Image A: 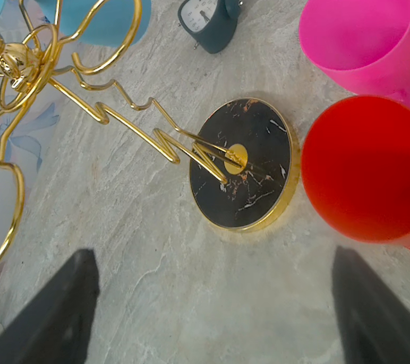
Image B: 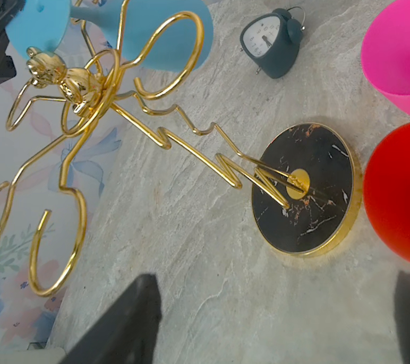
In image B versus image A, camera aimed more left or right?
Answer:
Left.
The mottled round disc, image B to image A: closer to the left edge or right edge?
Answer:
Left edge.
